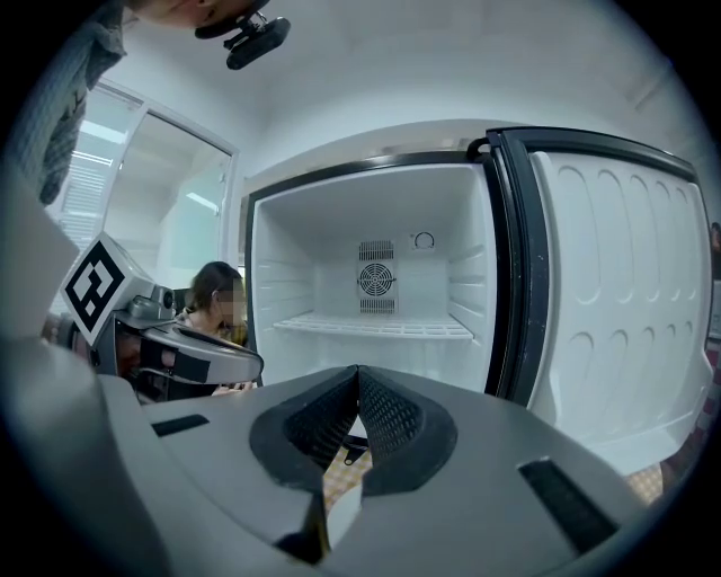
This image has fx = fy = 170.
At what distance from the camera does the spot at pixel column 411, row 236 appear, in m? approx. 0.399 m
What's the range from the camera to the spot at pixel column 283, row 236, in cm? approx. 34.3 cm
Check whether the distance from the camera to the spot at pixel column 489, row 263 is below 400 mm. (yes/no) yes
